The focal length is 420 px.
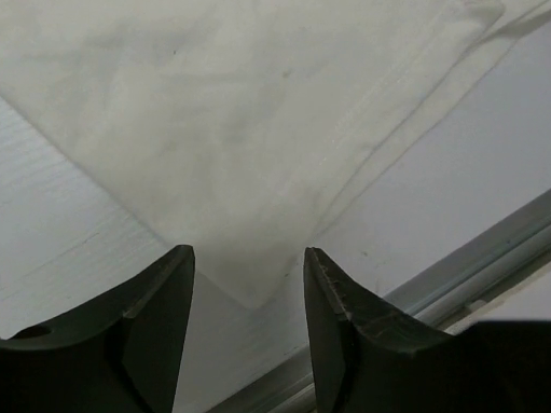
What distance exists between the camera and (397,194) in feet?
0.650

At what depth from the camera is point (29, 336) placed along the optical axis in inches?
2.75

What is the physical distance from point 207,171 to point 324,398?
0.324ft

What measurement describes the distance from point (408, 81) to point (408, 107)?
0.036ft

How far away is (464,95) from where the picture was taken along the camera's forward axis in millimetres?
198

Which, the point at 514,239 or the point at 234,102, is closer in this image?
the point at 234,102

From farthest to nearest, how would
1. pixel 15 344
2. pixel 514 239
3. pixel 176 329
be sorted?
pixel 514 239 > pixel 176 329 > pixel 15 344

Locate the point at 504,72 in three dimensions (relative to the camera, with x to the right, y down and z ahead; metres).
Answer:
(0.109, -0.064, 0.204)

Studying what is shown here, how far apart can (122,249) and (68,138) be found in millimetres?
47

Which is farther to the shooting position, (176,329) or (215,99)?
(215,99)

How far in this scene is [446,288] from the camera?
0.216 metres

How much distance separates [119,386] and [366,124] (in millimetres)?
145

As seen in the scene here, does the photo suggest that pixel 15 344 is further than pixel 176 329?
No

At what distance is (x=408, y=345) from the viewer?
0.066 m

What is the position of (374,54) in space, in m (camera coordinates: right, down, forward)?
(0.042, -0.065, 0.182)

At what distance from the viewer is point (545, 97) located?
212 millimetres

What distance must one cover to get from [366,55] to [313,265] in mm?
102

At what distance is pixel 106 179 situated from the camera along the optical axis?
0.162 metres

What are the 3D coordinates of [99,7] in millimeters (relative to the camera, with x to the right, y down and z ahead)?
(-64, -73, 152)

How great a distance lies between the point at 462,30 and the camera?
0.181 m

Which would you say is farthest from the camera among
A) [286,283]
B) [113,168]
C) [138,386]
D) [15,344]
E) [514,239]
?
[514,239]

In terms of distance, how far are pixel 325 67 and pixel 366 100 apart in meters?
0.023

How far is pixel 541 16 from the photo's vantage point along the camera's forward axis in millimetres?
204
